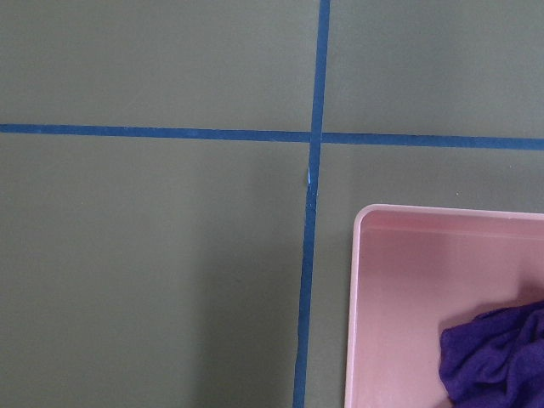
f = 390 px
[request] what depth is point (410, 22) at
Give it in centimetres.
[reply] 36.7 centimetres
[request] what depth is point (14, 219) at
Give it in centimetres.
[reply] 40.6 centimetres
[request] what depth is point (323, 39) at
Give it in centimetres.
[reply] 37.8 centimetres
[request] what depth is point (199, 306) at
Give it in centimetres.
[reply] 36.8 centimetres
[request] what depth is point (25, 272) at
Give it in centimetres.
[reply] 39.7 centimetres
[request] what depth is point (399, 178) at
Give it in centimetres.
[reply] 35.4 centimetres
